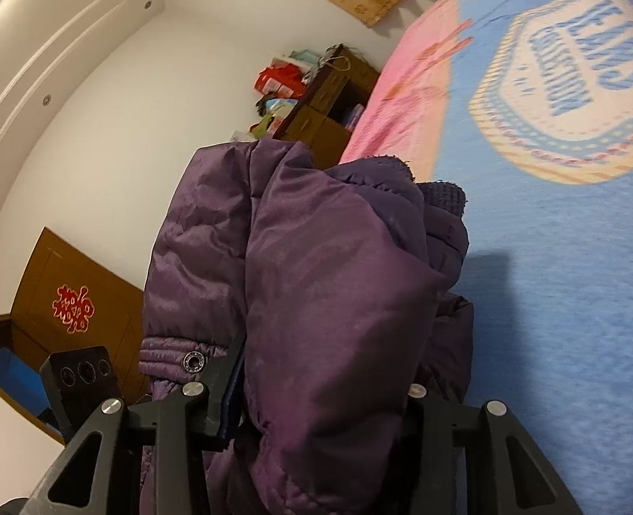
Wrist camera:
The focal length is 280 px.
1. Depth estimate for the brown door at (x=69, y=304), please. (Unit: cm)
133.5 cm
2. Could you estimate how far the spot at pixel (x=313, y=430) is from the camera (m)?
0.062 m
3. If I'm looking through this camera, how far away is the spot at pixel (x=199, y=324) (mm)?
123 mm
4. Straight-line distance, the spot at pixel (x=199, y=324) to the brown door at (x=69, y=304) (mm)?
2009 mm
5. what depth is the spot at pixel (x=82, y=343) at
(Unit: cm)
133.5 cm
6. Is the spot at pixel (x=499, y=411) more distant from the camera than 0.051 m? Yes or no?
yes
